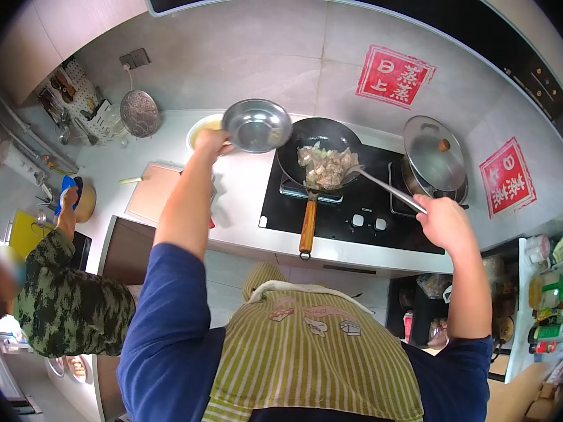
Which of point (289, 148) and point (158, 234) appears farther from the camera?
point (289, 148)

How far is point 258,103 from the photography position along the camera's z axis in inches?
22.60

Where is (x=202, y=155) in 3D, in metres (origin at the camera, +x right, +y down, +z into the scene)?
(-0.157, -0.112, 0.403)

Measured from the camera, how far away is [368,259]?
1077 millimetres

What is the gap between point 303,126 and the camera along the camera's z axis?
2.321 ft

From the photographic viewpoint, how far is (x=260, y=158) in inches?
33.47

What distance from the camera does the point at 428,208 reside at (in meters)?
0.321

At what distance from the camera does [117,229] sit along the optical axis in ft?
2.688

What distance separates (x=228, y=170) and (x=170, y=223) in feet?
1.793

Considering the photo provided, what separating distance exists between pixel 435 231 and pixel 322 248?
2.973 feet

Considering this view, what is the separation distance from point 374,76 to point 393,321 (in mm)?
1411

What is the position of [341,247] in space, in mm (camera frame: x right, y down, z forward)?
(342, 206, 1183)

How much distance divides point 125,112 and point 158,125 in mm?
219

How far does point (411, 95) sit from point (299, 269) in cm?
123.7

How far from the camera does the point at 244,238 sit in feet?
2.421

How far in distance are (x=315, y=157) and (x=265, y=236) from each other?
1.073 ft

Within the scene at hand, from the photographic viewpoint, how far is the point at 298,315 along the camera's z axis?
0.957 ft

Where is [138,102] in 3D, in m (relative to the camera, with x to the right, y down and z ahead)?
(-0.700, -0.539, 0.784)

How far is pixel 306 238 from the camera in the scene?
0.544 m
